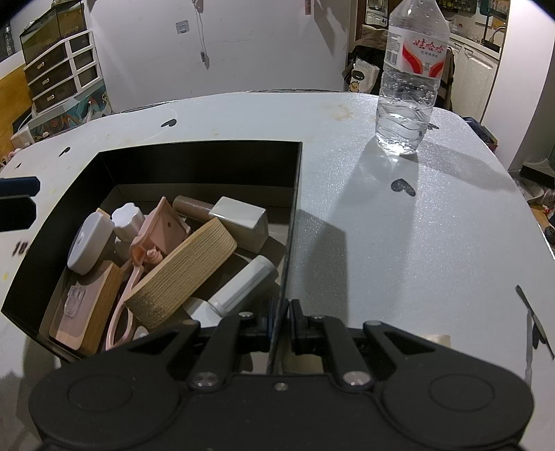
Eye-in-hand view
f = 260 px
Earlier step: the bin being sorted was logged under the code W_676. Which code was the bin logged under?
The code was W_676.
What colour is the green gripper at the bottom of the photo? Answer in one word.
Black.
what depth is the point at x=454, y=230 at
Use cm. A rough figure will do. Say it as you would aloud.
twenty-one centimetres
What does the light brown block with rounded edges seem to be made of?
It seems to be made of wood.
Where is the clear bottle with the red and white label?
The clear bottle is standing on the white table.
